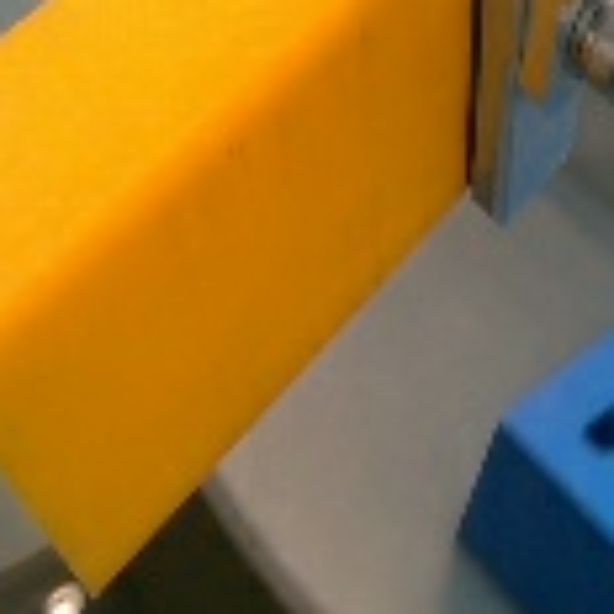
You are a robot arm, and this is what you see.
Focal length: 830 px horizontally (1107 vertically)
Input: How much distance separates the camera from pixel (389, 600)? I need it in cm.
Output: around 30.9 cm
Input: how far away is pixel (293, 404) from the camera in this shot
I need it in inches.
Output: around 14.3 in
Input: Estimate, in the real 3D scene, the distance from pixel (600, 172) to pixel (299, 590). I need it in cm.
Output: around 43.8 cm
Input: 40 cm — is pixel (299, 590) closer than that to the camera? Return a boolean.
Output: true
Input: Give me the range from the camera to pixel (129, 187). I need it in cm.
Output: around 9.3 cm
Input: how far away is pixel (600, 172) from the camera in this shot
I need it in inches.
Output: around 22.9 in
